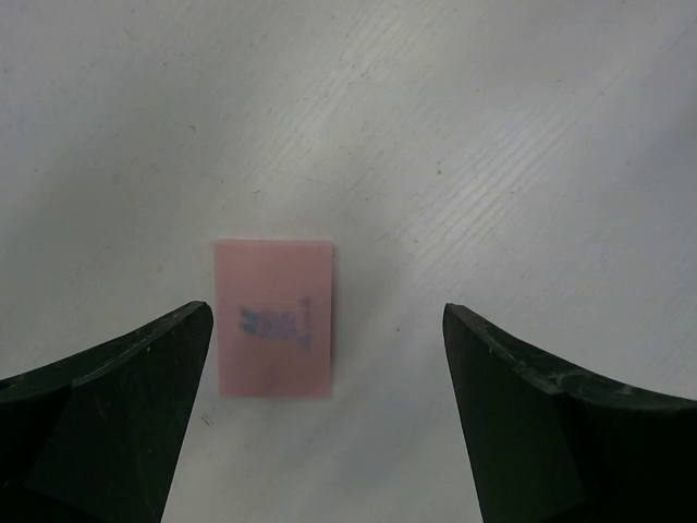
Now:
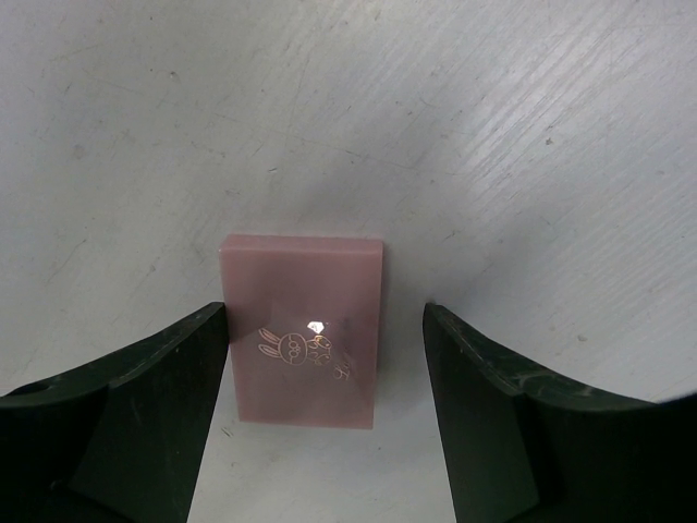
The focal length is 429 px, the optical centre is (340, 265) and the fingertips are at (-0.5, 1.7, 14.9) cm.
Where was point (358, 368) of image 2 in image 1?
[317, 341]
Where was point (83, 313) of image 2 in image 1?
[95, 309]
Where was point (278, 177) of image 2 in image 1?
[260, 196]
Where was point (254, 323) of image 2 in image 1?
[237, 307]
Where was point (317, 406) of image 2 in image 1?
[286, 378]
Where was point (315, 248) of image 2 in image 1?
[285, 246]
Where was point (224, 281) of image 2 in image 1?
[216, 275]
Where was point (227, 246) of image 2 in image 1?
[219, 248]
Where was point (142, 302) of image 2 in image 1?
[147, 297]
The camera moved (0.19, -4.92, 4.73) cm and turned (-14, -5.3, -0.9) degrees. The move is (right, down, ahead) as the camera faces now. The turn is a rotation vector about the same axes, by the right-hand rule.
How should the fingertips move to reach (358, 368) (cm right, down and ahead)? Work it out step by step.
Match in image 1: (317, 341)
Lens distortion: small
Corrected for the turn = (317, 341) rotated by (14, 5.3, 0.9) degrees = (357, 235)
Parallax in y = 235 − 368 = -133 px
Pixels from centre = 235 − 265 = -30 px
Depth = (focal length × move down − pixels from centre × move ahead) ÷ parallax = (429 × (-4.92) − (-30) × 4.73) ÷ (-133) = (-2110.68 − (-141.9)) ÷ (-133) = -1968.78 ÷ (-133) = 14.8 cm
Right of the camera = (x − centre x) × depth ÷ focal length = (358 − 340) × 14.8 ÷ 429 = 0.6 cm
Down from the camera = (y − centre y) × depth ÷ focal length = (368 − 265) × 14.8 ÷ 429 = 3.6 cm
Offset = (right, down, depth) − fingertips = (0.6, 3.6, 14.8) − (-0.5, 1.7, 14.9) = (1.1, 1.9, -0.1) cm
Would closing now pinch that exact spot? maybe
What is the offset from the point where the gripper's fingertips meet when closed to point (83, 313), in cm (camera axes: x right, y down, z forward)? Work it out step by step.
Match in image 1: (95, 309)
Lens distortion: small
Corrected for the turn = (95, 309) rotated by (14, 5.3, 0.9) degrees = (144, 201)
Parallax in y = 201 − 313 = -112 px
Pixels from centre = 201 − 265 = -64 px
Depth = (focal length × move down − pixels from centre × move ahead) ÷ parallax = (429 × (-4.92) − (-64) × 4.73) ÷ (-112) = (-2110.68 − (-302.72)) ÷ (-112) = -1807.96 ÷ (-112) = 16.1 cm
Right of the camera = (x − centre x) × depth ÷ focal length = (83 − 340) × 16.1 ÷ 429 = -9.6 cm
Down from the camera = (y − centre y) × depth ÷ focal length = (313 − 265) × 16.1 ÷ 429 = 1.8 cm
Offset = (right, down, depth) − fingertips = (-9.6, 1.8, 16.1) − (-0.5, 1.7, 14.9) = (-9.1, 0.1, 1.2) cm
Would closing now pinch that exact spot? no
